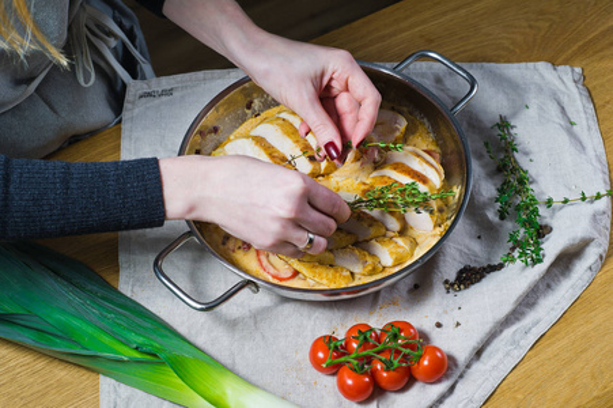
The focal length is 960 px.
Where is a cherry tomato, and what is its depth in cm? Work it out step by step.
Position in the image: (389, 374)
Opposite edges: (373, 362), (405, 384)
Size in pixels = √((405 - 373)² + (384 - 362)²) = 39 px
Physical size ≈ 3.6 cm
Depth = focal length × physical size / size in pixels = 960 × 3.6 / 39 = 88.6 cm
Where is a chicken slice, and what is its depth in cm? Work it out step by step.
Position in the image: (254, 150)
Opposite edges: (224, 144), (292, 166)
Size in pixels = √((292 - 224)² + (166 - 144)²) = 71 px
Physical size ≈ 7.2 cm
Depth = focal length × physical size / size in pixels = 960 × 7.2 / 71 = 97.4 cm
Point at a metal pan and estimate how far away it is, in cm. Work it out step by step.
Position in the image: (393, 94)
Opposite edges: (154, 263), (475, 91)
Size in pixels = √((475 - 154)² + (263 - 91)²) = 364 px
Physical size ≈ 37.5 cm
Depth = focal length × physical size / size in pixels = 960 × 37.5 / 364 = 98.9 cm
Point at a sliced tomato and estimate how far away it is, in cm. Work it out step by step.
Position in the image: (275, 265)
Opposite edges: (256, 252), (294, 276)
Size in pixels = √((294 - 256)² + (276 - 252)²) = 45 px
Physical size ≈ 4.4 cm
Depth = focal length × physical size / size in pixels = 960 × 4.4 / 45 = 93.9 cm
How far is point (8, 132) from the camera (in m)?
0.993
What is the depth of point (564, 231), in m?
0.951
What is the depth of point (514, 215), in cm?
98.2
